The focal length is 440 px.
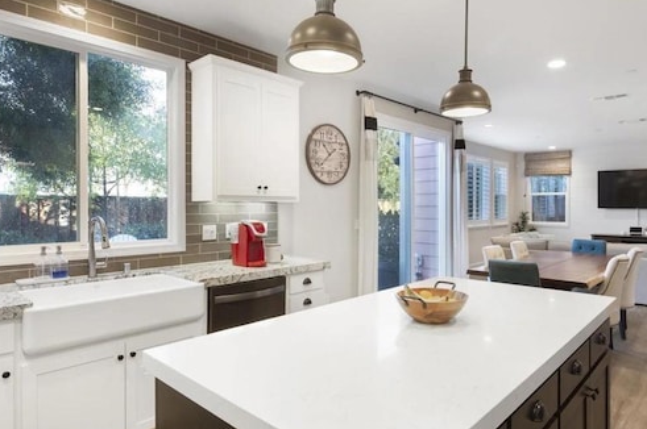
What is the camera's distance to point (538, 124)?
663 cm

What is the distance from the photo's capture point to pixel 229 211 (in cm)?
346

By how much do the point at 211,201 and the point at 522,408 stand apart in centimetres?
249

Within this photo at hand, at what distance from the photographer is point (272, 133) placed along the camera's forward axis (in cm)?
336

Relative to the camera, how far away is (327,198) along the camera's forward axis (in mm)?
4259

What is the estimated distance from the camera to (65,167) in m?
2.78

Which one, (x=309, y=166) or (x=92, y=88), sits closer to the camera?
(x=92, y=88)

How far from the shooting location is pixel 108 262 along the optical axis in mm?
2797

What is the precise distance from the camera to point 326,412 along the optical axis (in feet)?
2.89

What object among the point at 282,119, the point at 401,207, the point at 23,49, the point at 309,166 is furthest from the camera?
the point at 401,207

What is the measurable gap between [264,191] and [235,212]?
1.13ft

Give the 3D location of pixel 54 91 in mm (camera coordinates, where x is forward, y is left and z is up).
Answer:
(2755, 1611, 734)

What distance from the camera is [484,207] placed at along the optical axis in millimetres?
8633

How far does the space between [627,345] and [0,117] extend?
5.37 m

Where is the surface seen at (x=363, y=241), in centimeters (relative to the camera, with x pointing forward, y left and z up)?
(441, -40, -28)

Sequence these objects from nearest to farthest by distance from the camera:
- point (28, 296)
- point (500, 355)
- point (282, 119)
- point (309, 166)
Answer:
point (500, 355) < point (28, 296) < point (282, 119) < point (309, 166)

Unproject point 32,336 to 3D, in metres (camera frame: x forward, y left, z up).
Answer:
(1.99, 1.29, -0.55)

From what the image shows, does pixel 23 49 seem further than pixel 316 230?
No

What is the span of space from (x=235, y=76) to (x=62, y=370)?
2.08 metres

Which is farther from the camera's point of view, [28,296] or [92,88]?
[92,88]

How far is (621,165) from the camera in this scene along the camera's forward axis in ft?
28.7

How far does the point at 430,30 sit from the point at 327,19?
6.85 feet

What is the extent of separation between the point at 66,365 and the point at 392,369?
174 centimetres
